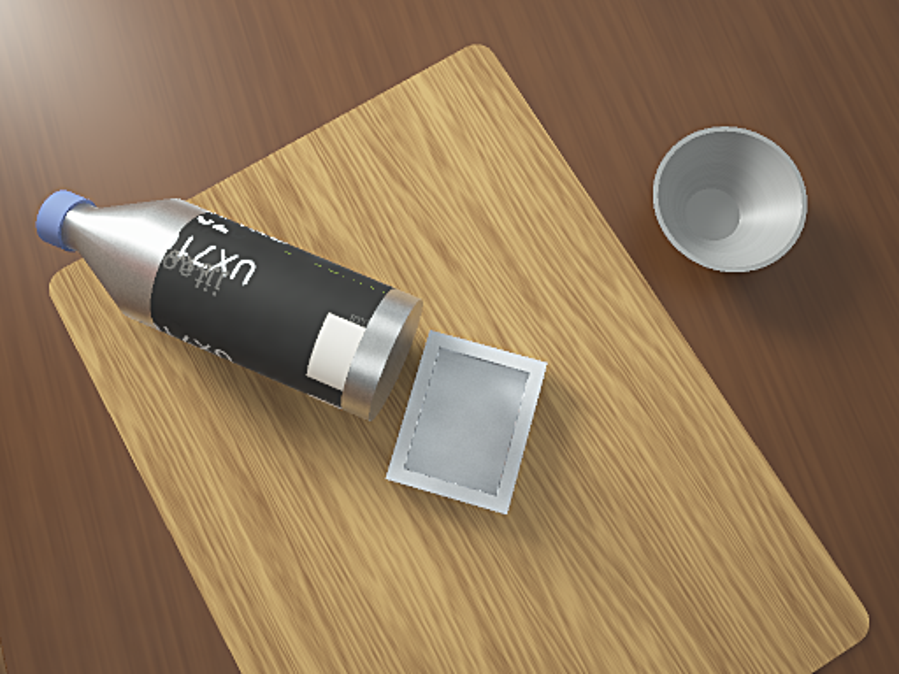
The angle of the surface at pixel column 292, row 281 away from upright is 69°.
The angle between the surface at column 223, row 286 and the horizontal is 6°.
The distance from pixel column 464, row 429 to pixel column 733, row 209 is 203 millimeters.
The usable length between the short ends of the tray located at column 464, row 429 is 68 millimeters.
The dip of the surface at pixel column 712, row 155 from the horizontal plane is 47°.
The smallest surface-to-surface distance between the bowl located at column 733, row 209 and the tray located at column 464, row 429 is 94 millimeters.
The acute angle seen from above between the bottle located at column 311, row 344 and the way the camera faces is 65°.
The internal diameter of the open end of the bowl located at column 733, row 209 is 79 millimeters.
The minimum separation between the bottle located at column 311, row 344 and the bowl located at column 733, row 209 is 136 millimeters.
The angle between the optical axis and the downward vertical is 10°.
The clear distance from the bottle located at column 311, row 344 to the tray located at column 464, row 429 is 7 millimeters.
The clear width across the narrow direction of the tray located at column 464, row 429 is 51 millimeters.
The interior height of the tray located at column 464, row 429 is 8 millimeters.
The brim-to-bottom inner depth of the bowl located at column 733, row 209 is 26 millimeters.
